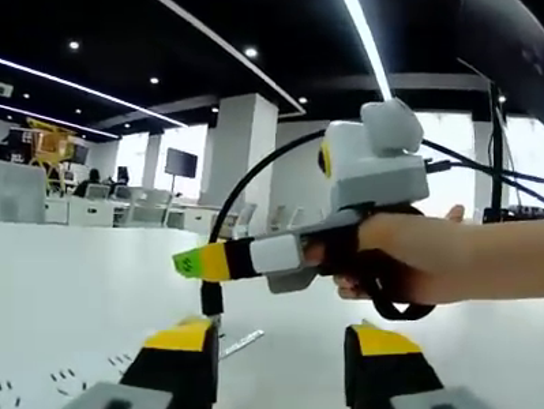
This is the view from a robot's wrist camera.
How far apart, point to point, are the surface at (115, 191) and the surface at (57, 342)? Answer: 15.8 feet
Please tell me the depth of the surface at (115, 191) as seen from the camera. Answer: 14.0 feet
How much distance separates the camera from the surface at (484, 186)? Answer: 11.8 feet
